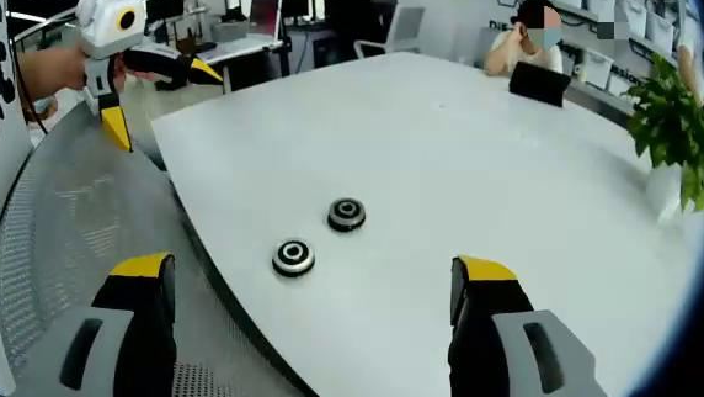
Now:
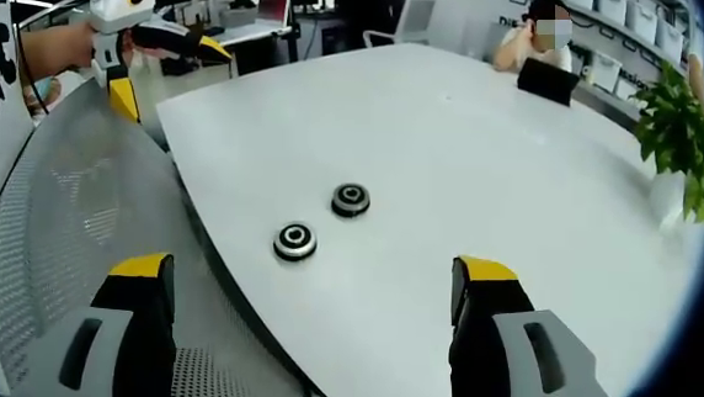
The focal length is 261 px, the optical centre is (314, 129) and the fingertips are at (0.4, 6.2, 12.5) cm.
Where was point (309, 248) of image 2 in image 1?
[307, 264]
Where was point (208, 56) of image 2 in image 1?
[200, 78]
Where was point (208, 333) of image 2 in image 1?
[209, 346]
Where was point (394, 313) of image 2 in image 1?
[392, 325]
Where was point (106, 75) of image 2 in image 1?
[98, 104]
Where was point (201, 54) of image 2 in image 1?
[193, 77]
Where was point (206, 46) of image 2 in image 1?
[197, 69]
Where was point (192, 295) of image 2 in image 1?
[192, 309]
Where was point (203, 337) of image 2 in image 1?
[204, 350]
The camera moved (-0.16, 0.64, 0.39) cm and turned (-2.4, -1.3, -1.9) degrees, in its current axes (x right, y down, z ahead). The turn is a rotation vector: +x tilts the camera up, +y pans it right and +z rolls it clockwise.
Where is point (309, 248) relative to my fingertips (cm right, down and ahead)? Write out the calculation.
Same point in image 1: (307, 264)
Lens distortion: small
With the camera's turn undone = (307, 264) rotated by (2.4, 1.3, 1.9) degrees = (309, 250)
Parallax in y = 250 - 248 = 2 px, too small to triangulate
Estimated depth ≈ 23.0 cm
Right of the camera ≈ -0.4 cm
Down from the camera ≈ 11.3 cm
Offset = (right, down, depth) - fingertips = (-0.4, 11.3, 23.0) - (0.4, 6.2, 12.5) = (-0.8, 5.1, 10.5) cm
Between the fingers? no
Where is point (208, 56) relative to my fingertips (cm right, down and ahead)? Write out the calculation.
Same point in image 1: (200, 78)
Lens distortion: small
With the camera's turn undone = (200, 78) rotated by (2.4, 1.3, 1.9) degrees = (208, 63)
Parallax in y = 63 - 56 = 7 px, too small to triangulate
Estimated depth ≈ 29.5 cm
Right of the camera ≈ -13.0 cm
Down from the camera ≈ -9.1 cm
Offset = (right, down, depth) - fingertips = (-13.0, -9.1, 29.5) - (0.4, 6.2, 12.5) = (-13.4, -15.3, 17.0) cm
Between the fingers? no
